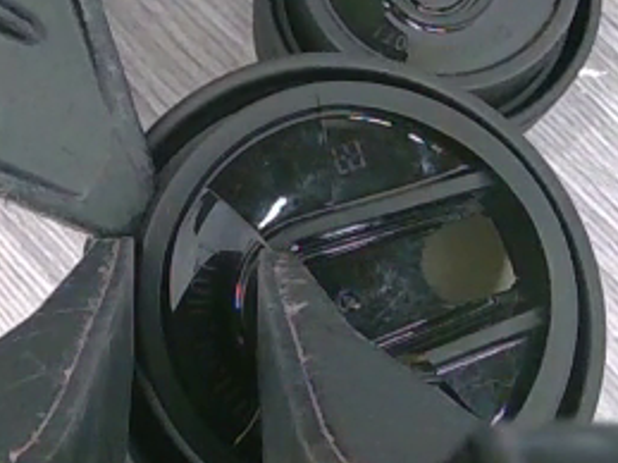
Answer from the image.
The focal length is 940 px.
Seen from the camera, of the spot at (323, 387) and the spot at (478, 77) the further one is the spot at (478, 77).
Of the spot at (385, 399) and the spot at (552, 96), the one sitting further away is the spot at (552, 96).
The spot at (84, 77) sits 13.8 centimeters from the camera.
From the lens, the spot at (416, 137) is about 15.9 centimeters away.
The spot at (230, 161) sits 15.1 centimeters from the camera.
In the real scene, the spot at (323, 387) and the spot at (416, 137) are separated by 7.7 centimeters, point to point.
